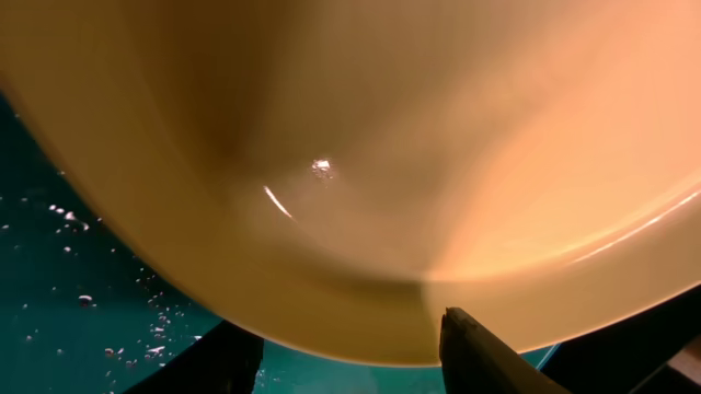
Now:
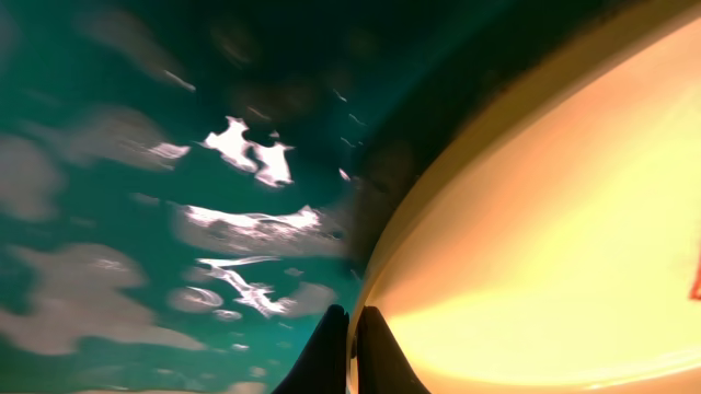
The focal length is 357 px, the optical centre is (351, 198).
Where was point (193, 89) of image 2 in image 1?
moved
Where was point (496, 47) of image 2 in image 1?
moved
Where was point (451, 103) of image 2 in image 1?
moved
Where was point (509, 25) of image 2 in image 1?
moved
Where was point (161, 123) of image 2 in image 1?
moved
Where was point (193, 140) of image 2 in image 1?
moved
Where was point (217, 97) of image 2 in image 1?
moved
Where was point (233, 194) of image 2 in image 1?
moved
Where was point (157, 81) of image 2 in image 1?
moved
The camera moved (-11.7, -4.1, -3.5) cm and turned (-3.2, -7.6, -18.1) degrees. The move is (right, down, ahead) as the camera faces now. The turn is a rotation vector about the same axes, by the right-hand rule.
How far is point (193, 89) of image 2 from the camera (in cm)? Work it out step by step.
Same point in image 1: it moved, so can't triangulate
Depth by eye ≈ 6.5 cm
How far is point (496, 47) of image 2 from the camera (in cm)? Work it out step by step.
Same point in image 1: it moved, so can't triangulate
Depth by eye ≈ 6.7 cm
